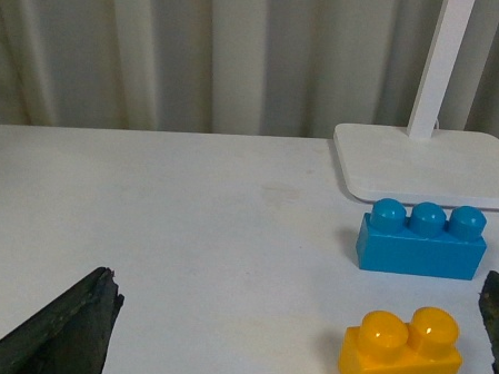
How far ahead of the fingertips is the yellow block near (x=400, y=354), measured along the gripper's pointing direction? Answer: 9.6 cm.
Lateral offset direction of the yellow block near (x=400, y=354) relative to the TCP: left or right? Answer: Right.
